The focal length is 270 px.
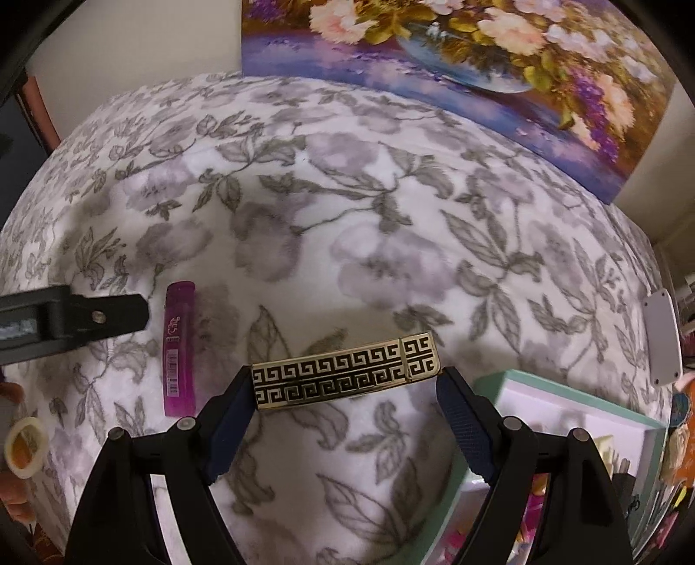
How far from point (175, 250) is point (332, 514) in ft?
0.64

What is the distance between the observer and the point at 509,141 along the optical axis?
0.25 meters

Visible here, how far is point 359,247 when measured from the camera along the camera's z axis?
166 mm

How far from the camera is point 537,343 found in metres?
0.15

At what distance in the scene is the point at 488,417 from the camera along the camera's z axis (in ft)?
0.24

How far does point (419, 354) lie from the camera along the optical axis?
114mm

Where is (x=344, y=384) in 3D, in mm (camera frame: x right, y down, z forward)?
(-1, 36, 108)

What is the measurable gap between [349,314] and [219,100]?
0.33 metres

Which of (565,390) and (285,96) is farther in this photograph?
(285,96)

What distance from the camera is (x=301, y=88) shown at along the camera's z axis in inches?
10.04

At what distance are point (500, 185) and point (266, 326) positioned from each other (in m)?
0.23

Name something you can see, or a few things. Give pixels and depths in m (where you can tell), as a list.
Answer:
- teal-rimmed box (565, 389): 0.112 m
- floral blanket (391, 226): 0.171 m
- flower painting (435, 57)
- tape roll (26, 443)
- purple lighter (179, 348): 0.126 m

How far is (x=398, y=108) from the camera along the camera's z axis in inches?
9.55

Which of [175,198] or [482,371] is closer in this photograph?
[482,371]

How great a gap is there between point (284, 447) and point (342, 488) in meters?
0.04

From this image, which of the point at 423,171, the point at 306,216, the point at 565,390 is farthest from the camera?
the point at 423,171

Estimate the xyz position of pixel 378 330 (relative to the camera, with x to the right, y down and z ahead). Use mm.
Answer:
(18, 18, 148)

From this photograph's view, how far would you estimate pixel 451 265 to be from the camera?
0.17 metres
